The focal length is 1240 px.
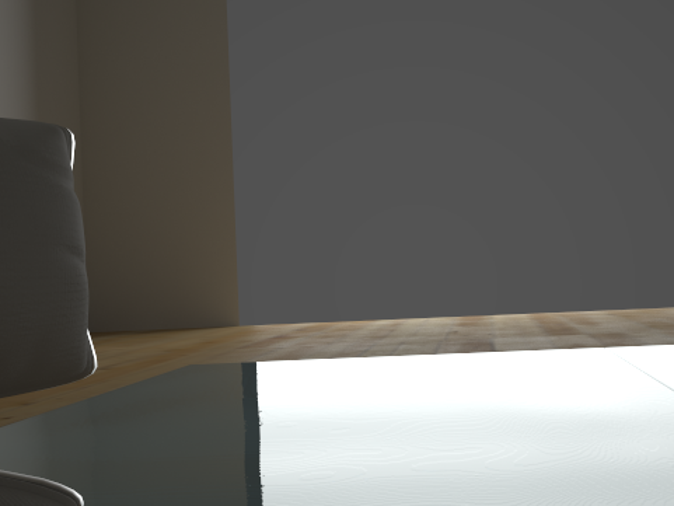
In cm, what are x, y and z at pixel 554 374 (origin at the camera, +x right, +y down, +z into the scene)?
(44, 25, 251)

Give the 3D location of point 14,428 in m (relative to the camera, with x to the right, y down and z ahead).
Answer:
(-0.51, 0.28, 2.03)

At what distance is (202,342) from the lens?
455cm

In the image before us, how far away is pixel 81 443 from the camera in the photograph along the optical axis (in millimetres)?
1788

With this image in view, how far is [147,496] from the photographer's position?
1.31 meters

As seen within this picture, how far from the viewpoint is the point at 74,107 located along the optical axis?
238 inches

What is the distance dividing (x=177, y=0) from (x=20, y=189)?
5.71 metres

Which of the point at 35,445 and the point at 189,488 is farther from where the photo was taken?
the point at 35,445

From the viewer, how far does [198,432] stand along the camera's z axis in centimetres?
185

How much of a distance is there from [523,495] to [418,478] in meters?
0.16

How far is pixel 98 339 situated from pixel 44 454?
357 centimetres

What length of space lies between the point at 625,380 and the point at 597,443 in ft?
2.70

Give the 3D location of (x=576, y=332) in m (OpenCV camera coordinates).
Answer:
(0.78, 0.26, 4.02)

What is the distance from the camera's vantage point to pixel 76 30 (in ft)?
20.1

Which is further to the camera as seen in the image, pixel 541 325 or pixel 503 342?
pixel 541 325

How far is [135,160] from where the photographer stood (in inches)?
239

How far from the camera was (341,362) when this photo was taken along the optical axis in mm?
3176

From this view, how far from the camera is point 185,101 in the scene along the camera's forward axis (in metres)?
6.06

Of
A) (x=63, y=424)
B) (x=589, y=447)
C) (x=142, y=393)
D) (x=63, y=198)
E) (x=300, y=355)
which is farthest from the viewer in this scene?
(x=300, y=355)

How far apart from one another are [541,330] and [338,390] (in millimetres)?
2027

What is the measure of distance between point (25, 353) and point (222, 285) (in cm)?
551

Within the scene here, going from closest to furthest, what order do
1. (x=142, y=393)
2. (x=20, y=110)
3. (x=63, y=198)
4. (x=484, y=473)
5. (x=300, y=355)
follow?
(x=63, y=198) < (x=484, y=473) < (x=142, y=393) < (x=300, y=355) < (x=20, y=110)
